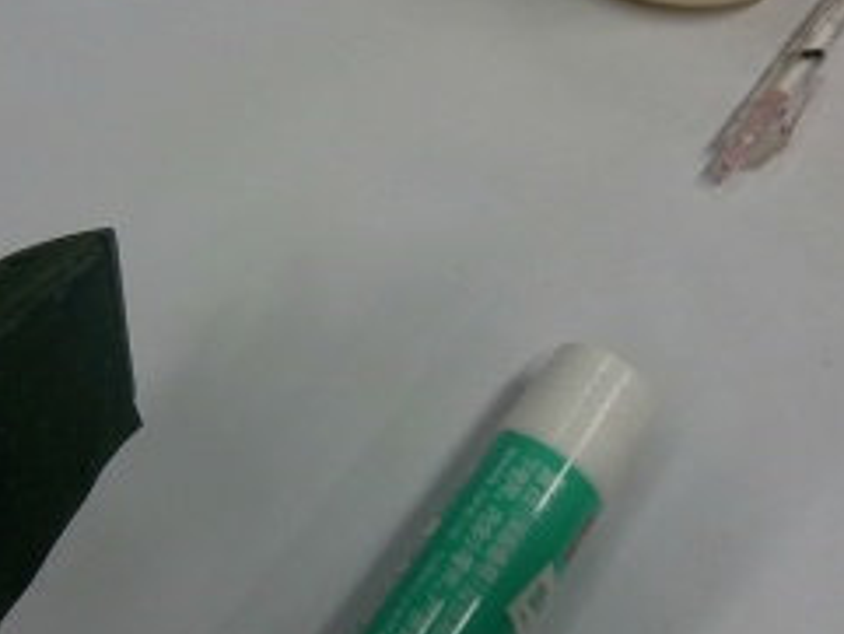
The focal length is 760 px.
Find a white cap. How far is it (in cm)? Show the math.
Position in the image: (583, 408)
Opposite edges: (540, 375), (635, 447)
Size in the image = √((635 - 540)² + (447 - 375)²) = 119 px
True size ≈ 2.3 cm
Distance from the camera = focal length · true size / size in the image = 760 · 2.3 / 119 = 14.7 cm
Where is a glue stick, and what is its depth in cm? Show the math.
Position in the image: (467, 600)
Opposite edges: (462, 488), (570, 560)
Size in the image = √((570 - 462)² + (560 - 488)²) = 130 px
True size ≈ 2.3 cm
Distance from the camera = focal length · true size / size in the image = 760 · 2.3 / 130 = 13.4 cm
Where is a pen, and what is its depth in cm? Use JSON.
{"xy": [758, 131], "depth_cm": 22.3}
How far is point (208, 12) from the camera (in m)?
0.249
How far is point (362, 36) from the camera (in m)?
0.245
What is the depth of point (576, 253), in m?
0.199
